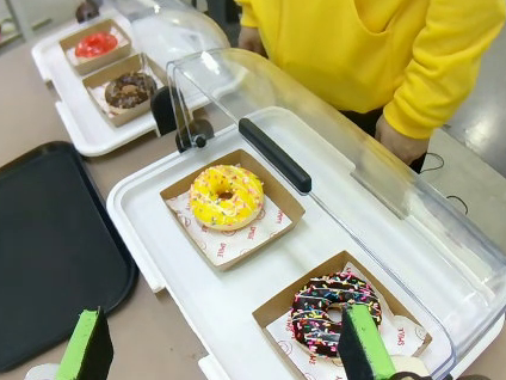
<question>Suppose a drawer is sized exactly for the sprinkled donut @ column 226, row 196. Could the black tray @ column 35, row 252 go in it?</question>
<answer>No</answer>
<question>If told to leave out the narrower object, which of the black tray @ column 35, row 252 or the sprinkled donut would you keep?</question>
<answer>The black tray</answer>
